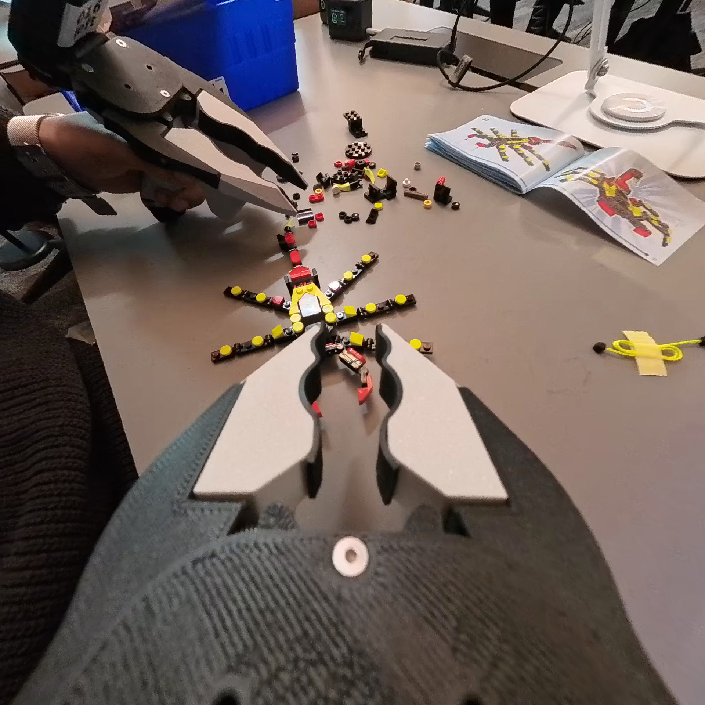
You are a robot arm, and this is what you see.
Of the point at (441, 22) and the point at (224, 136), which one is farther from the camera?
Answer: the point at (441, 22)
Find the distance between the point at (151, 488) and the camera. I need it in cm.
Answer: 6.4 cm
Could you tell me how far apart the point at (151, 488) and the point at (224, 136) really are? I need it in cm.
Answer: 28.6 cm
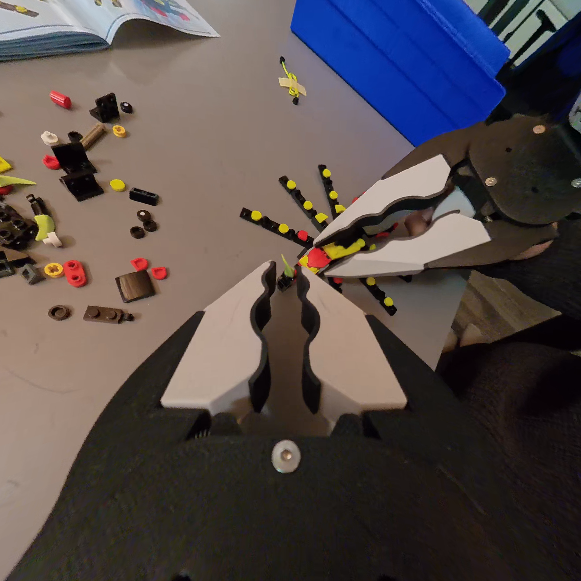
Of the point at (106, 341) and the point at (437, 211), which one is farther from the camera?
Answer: the point at (437, 211)
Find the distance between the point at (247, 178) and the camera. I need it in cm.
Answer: 21.3 cm
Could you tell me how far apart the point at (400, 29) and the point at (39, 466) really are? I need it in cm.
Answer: 47.6 cm
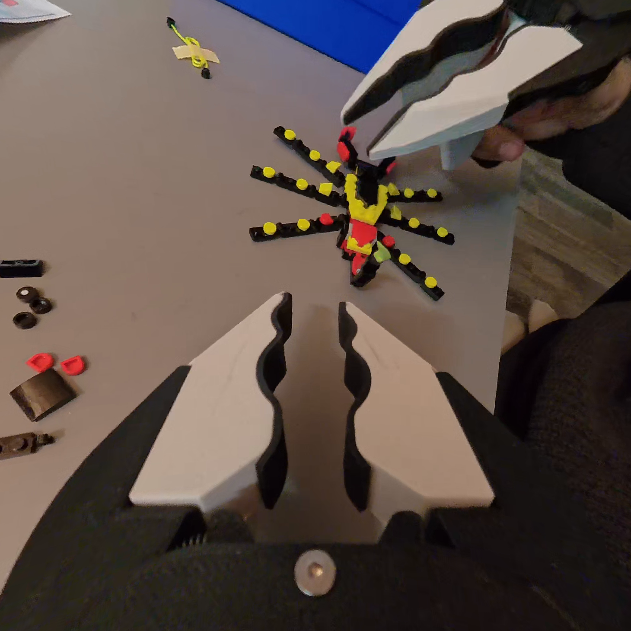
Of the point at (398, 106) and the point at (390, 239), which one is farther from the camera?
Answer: the point at (398, 106)
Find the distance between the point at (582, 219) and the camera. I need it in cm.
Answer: 186.9 cm
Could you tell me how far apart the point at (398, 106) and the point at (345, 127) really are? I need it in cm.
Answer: 8.8 cm
